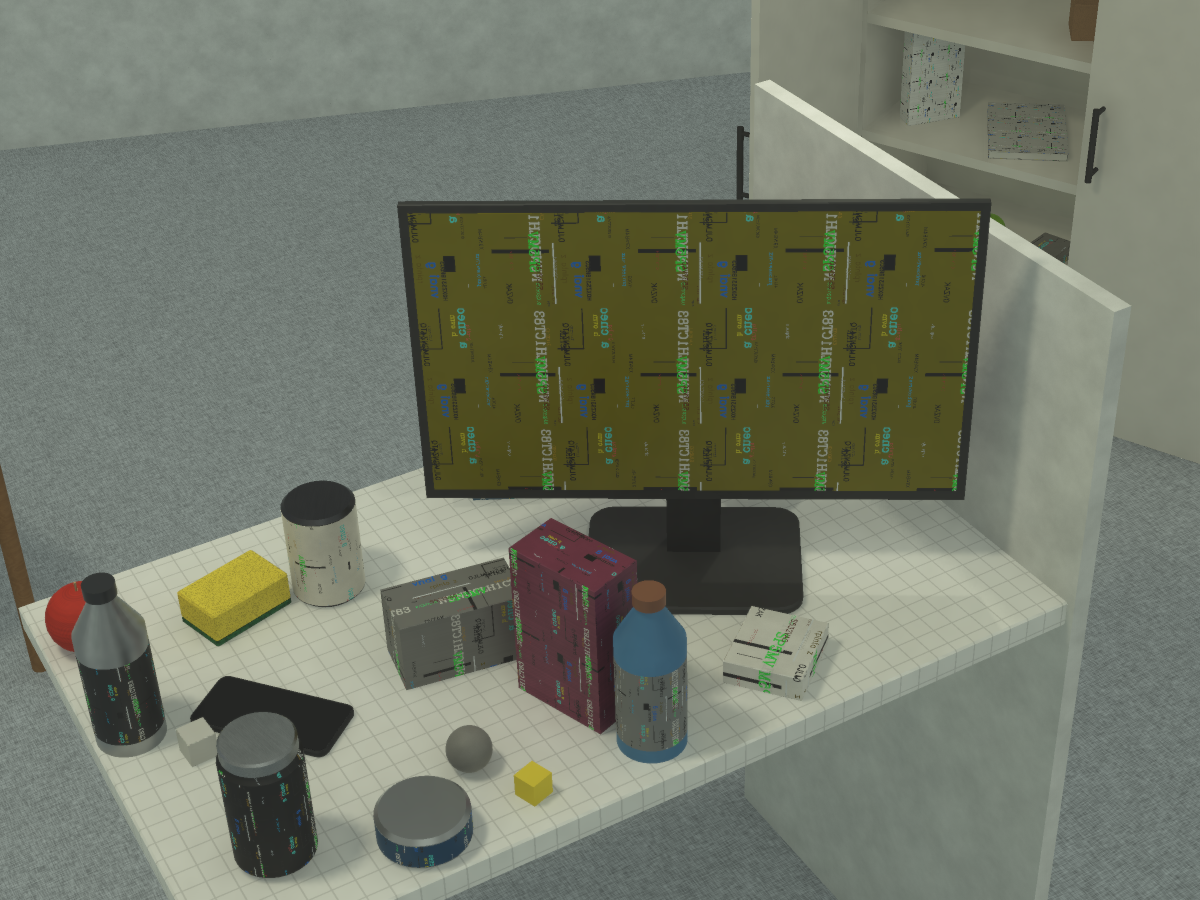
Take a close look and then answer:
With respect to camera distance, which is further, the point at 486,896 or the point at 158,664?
the point at 486,896

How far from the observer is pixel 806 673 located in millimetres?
1872

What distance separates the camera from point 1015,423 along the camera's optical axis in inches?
77.37

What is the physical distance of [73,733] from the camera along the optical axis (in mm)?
2971

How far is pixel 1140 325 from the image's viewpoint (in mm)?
3366

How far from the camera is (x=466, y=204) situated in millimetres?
1823

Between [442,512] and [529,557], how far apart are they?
1.187 feet

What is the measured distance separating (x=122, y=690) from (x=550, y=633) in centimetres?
38.9

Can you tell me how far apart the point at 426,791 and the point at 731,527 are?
0.49 metres

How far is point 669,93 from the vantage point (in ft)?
15.50

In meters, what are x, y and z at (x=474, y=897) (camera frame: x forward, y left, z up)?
(2.682, 0.169, -0.601)

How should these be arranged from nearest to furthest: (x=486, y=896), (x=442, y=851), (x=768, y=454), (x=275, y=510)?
1. (x=442, y=851)
2. (x=768, y=454)
3. (x=486, y=896)
4. (x=275, y=510)

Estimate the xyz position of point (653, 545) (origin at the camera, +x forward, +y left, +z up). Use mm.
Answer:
(2063, -55, -99)

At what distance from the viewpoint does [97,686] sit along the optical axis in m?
1.79

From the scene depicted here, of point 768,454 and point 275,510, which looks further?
point 275,510

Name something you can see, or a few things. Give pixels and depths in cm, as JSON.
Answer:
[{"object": "bottle", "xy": [650, 678], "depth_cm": 175.6}, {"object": "phone", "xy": [300, 708], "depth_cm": 187.8}]

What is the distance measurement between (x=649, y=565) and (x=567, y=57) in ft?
9.41

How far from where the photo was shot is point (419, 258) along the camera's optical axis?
1857mm
